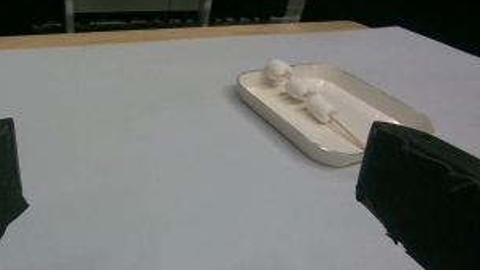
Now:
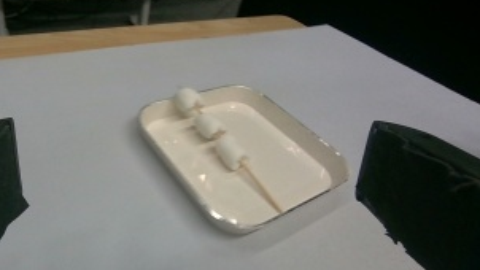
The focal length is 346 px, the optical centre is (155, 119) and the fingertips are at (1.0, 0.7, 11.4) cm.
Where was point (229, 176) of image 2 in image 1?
[321, 128]
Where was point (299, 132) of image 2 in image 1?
[380, 99]
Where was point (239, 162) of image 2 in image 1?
[329, 116]
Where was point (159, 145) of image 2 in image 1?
[260, 99]
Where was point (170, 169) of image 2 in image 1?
[271, 118]
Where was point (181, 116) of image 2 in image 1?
[272, 86]
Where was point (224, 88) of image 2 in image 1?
[308, 65]
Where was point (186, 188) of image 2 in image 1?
[287, 130]
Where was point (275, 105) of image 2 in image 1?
[356, 79]
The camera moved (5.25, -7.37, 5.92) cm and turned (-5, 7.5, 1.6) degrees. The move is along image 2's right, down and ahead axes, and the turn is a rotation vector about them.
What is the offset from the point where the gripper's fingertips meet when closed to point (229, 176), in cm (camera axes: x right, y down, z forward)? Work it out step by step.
In image 1: (321, 128)
Lens distortion: small
Corrected for the turn = (321, 128) rotated by (5, -7.5, -1.6) degrees = (268, 94)
Disparity in y = 94 - 176 = -82 px
Pixels from centre = 94 - 119 = -25 px
Depth = (focal length · move down - pixels from centre · move ahead) / disparity = (346 · (-7.37) - (-25) · 5.92) / (-82) = (-2550.02 - (-148)) / (-82) = -2402.02 / (-82) = 29.3 cm
Right of the camera = (x - centre x) · depth / focal length = (229 - 155) · 29.3 / 346 = 6.3 cm
Down from the camera = (y - centre y) · depth / focal length = (176 - 119) · 29.3 / 346 = 4.8 cm
Offset = (right, down, depth) - fingertips = (6.3, 4.8, 29.3) - (1.0, 0.7, 11.4) = (5.3, 4.1, 17.9) cm
Between the fingers? no
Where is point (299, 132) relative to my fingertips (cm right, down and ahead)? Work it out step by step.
In image 1: (380, 99)
Lens distortion: small
Corrected for the turn = (380, 99) rotated by (5, -7.5, -1.6) degrees = (321, 66)
Disparity in y = 66 - 132 = -66 px
Pixels from centre = 66 - 119 = -53 px
Depth = (focal length · move down - pixels from centre · move ahead) / disparity = (346 · (-7.37) - (-53) · 5.92) / (-66) = (-2550.02 - (-313.76)) / (-66) = -2236.26 / (-66) = 33.9 cm
Right of the camera = (x - centre x) · depth / focal length = (299 - 155) · 33.9 / 346 = 14.1 cm
Down from the camera = (y - centre y) · depth / focal length = (132 - 119) · 33.9 / 346 = 1.3 cm
Offset = (right, down, depth) - fingertips = (14.1, 1.3, 33.9) - (1.0, 0.7, 11.4) = (13.1, 0.6, 22.5) cm
Between the fingers? no
